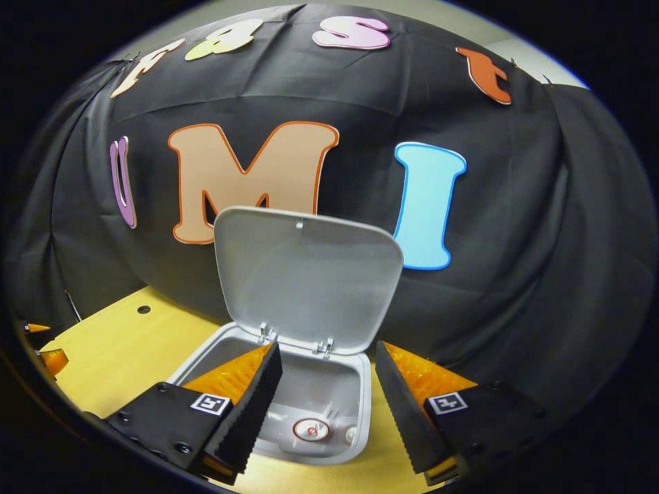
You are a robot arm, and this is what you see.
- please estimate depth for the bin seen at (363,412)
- 167 mm.
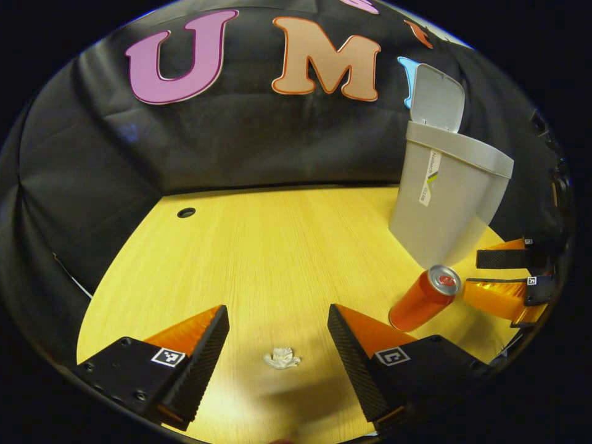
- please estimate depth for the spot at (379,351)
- 75 mm.
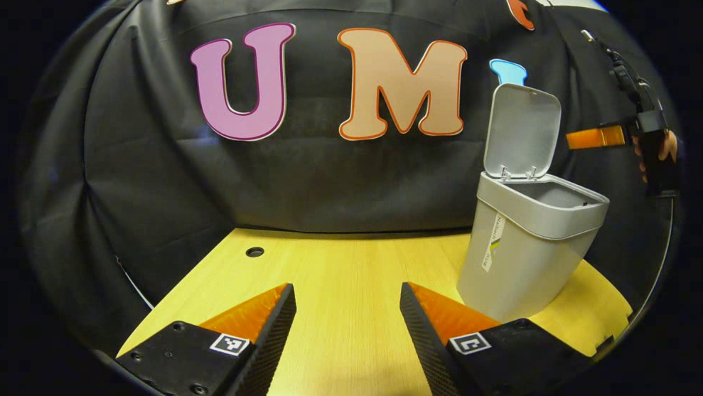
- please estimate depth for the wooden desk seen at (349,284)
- 439 mm.
